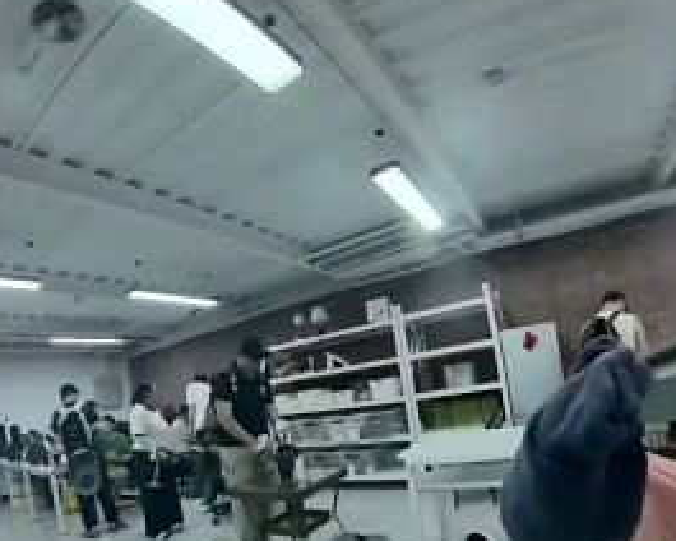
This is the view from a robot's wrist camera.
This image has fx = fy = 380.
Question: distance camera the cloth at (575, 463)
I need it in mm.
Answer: 174 mm.

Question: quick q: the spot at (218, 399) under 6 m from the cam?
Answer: Yes.

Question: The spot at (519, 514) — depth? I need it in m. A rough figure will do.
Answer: 0.20 m.

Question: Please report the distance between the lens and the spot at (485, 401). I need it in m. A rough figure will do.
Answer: 3.58 m.

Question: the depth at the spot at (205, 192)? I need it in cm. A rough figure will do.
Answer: 306 cm.

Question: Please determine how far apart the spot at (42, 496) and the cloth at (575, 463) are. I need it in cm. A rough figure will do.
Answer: 628 cm.

